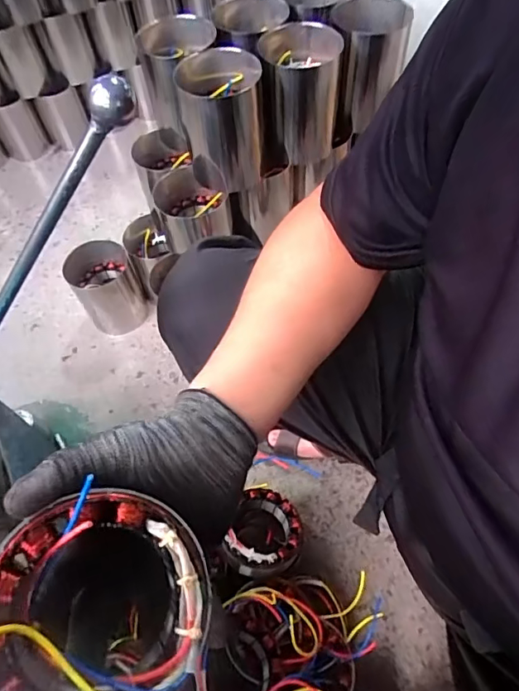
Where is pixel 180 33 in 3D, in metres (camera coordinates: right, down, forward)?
(-0.121, -0.482, 0.737)

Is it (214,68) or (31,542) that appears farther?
(214,68)

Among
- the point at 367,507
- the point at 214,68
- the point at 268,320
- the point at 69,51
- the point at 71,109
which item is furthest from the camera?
the point at 71,109

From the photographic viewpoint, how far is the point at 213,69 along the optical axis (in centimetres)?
71.0

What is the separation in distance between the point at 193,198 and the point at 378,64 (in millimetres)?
365

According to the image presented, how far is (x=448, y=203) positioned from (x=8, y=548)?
0.303 meters

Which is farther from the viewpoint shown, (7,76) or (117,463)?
(7,76)

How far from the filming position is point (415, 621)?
2.359 feet

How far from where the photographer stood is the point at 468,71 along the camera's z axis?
24.0 centimetres

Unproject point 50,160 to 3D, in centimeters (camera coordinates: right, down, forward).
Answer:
(-57.1, -50.6, 131.3)

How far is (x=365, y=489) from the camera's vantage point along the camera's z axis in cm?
82.2

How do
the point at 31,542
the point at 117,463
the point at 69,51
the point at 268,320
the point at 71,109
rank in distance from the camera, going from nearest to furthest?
the point at 31,542
the point at 117,463
the point at 268,320
the point at 69,51
the point at 71,109

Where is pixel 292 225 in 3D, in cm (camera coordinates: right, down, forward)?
(3.0, -10.9, 43.6)

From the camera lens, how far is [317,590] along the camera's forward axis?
2.284 ft

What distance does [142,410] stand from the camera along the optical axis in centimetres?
92.0

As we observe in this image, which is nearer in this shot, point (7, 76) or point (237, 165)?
point (237, 165)

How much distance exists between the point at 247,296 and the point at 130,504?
0.197 meters

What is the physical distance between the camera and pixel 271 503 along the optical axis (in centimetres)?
71.6

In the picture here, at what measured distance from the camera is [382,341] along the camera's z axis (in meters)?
0.484

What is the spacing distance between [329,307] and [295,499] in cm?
51.3

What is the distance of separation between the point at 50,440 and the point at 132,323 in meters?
0.280

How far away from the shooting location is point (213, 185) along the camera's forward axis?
0.860 m

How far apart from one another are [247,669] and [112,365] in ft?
1.930
